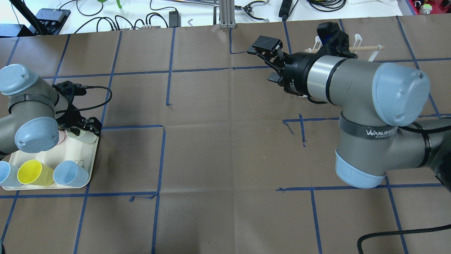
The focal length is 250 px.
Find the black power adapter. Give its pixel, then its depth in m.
(174, 17), 1.216 m
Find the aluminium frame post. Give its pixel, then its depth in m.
(227, 20), 1.029 m
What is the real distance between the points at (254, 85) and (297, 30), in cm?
33.2
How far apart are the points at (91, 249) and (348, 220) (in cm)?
77.5
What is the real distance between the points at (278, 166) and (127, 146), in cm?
52.8
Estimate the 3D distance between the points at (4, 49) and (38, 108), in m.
0.880
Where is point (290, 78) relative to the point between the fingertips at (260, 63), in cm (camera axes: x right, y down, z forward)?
3.6, 5.8, -12.6
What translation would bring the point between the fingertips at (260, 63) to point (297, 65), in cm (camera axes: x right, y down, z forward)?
4.5, 3.8, -13.8
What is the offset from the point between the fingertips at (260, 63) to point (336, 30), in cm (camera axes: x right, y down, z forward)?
11.2, -2.1, -14.1
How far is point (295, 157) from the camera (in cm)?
82.4
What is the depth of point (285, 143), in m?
0.845
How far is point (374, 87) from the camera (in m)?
0.319
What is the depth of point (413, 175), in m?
0.775
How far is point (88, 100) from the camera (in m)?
0.959
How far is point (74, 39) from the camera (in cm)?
109.8
